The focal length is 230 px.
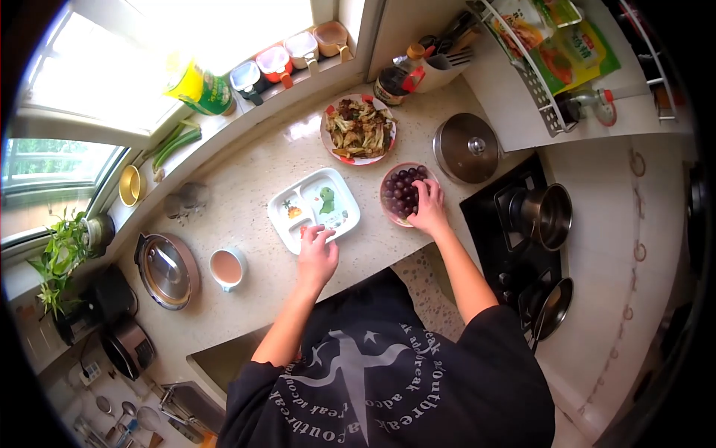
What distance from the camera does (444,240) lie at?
0.503 m

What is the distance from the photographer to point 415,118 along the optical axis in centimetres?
64.2

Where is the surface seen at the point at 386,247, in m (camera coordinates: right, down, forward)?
(0.104, 0.084, 0.676)

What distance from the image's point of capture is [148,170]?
0.458 meters

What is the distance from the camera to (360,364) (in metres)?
0.309

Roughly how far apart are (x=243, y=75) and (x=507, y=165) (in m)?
0.844

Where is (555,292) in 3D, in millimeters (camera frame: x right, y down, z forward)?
(874, 313, 655)

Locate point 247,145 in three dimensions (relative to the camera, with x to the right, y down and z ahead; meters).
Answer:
(-0.304, -0.214, 0.598)

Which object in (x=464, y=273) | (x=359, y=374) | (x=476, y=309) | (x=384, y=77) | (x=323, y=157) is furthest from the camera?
(x=323, y=157)

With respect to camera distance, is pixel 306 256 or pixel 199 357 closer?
pixel 306 256

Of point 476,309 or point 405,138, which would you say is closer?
point 476,309

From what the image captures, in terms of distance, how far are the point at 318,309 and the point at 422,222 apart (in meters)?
0.410

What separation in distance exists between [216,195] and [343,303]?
0.517 metres

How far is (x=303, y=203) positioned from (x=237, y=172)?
0.757ft

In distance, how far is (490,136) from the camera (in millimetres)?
606

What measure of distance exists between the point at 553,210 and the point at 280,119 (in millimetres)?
986

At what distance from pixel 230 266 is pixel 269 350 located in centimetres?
32.5

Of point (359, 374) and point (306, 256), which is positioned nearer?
point (359, 374)

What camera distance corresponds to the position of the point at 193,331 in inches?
26.28

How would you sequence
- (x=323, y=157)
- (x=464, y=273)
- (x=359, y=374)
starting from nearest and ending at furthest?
(x=359, y=374), (x=464, y=273), (x=323, y=157)

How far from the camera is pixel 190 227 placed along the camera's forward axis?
653 mm

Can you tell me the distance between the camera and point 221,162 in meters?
0.596

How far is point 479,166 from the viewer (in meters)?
0.641
